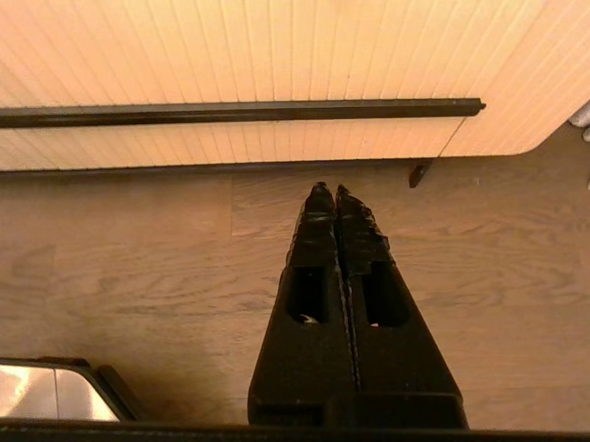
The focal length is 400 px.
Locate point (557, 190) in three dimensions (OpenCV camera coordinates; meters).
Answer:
(0.486, -0.056, 0.727)

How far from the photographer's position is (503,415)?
1.950 ft

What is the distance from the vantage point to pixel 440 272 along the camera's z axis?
2.234ft

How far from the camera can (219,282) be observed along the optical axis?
0.684 meters

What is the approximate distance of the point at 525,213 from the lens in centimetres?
71.4

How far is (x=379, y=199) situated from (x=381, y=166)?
0.071 metres

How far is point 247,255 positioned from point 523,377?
0.486m

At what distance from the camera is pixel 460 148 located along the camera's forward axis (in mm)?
618

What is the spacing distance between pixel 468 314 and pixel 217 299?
420 millimetres

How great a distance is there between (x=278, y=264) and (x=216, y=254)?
4.39 inches

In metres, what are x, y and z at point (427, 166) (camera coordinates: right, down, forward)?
(0.232, -0.096, 0.692)

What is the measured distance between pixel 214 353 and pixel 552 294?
573 mm

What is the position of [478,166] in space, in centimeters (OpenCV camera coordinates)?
(34.9, -10.4, 75.0)

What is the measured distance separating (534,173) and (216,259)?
2.016 ft

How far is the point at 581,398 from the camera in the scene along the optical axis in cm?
60.0

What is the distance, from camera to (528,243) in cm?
69.4

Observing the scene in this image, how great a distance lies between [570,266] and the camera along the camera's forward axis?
678mm

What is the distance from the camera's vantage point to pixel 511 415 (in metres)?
0.594
